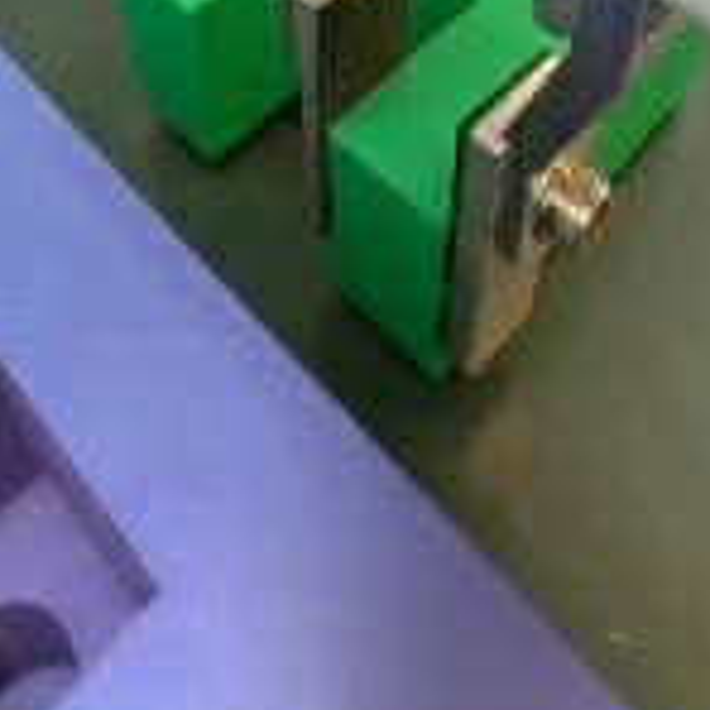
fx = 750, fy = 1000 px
Estimate the camera's range to the spot at pixel (11, 266). [inches] Tell me briefly.

The depth is 3.6 in.

How long would a straight line from the spot at pixel (223, 424) to the spot at pixel (227, 515) be in inches? Tell me briefly.

Roughly 0.3 in.

What depth does the camera see the spot at pixel (223, 424) at in inches? Tell me briefly.

Estimated at 3.1 in.

Estimate the camera's range to the spot at pixel (501, 295). [inches] Tell me briefly.

5.4 in or so.

From the camera's viewpoint, is the spot at pixel (79, 184) closer in than the spot at pixel (299, 40)?

yes

For this image, determine the depth of the spot at pixel (227, 515). [inches] Tell me briefly.

That's 2.9 in.

Find the distance between the spot at pixel (371, 693) and the camera. [inches] Tell me briefly.

The camera is 2.6 in from the spot at pixel (371, 693).

